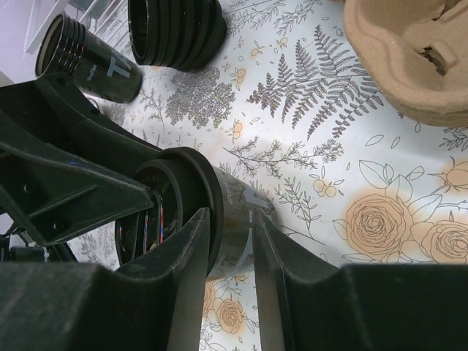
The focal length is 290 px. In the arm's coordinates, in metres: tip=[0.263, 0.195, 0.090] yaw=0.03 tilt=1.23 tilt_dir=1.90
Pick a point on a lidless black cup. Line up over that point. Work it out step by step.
Lidless black cup: at (70, 50)
Where the gripper would land: (309, 227)
Offset right in the image ≈ -0.245 m
Offset up in the image ≈ 0.216 m
Image right, in the arm's axes = (cos(yaw), sin(yaw)) = (cos(0.03), sin(0.03)) = (1.000, 0.030)
Image up, in the arm's axes = (-sin(yaw), cos(yaw)) = (-0.030, 1.000)
Move = offset right · image right + offset up · image up = -0.245 · (1.000, 0.030) + 0.216 · (-0.030, 1.000) = (-0.251, 0.209) m
New position = tip + move = (0.263, 0.195) + (-0.251, 0.209) = (0.012, 0.404) m
Length of the move = √((-0.251)² + 0.209²) = 0.327 m
Lined up already (within 0.02 m)? 0.327 ≥ 0.02, so no
